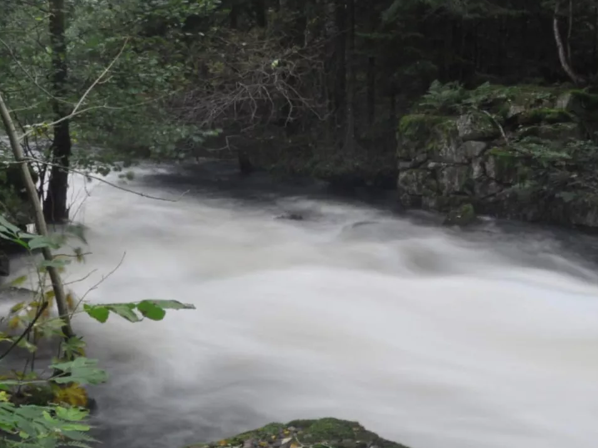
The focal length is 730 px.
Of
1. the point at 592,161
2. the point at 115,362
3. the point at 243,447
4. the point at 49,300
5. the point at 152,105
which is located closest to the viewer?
the point at 49,300

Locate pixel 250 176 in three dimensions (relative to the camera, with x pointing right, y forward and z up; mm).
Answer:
(-1256, 19106, 1212)

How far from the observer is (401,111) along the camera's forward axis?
17.1 meters

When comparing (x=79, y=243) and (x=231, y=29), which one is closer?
(x=79, y=243)

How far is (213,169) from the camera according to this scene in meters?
20.0

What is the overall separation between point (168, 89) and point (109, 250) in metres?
3.08

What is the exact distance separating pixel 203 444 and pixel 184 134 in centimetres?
609

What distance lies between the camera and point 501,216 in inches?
516

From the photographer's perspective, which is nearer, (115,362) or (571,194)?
(115,362)

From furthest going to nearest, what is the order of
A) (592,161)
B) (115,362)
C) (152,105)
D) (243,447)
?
1. (592,161)
2. (152,105)
3. (115,362)
4. (243,447)

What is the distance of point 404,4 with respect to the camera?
14.6m

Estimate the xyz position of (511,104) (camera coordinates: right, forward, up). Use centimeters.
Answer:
(388, 1346, 217)

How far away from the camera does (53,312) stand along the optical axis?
6531 millimetres

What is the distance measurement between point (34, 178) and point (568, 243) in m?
8.25

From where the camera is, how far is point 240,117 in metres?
14.7

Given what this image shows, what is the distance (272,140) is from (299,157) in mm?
926

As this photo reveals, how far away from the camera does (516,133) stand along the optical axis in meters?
13.1

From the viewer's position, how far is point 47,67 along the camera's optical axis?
9339mm

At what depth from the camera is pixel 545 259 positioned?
37.4 feet

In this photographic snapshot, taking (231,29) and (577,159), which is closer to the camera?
(577,159)

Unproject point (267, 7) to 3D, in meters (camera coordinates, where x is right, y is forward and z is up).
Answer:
(-0.74, 17.53, 5.06)

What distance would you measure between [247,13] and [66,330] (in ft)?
45.8

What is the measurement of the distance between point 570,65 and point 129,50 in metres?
10.2
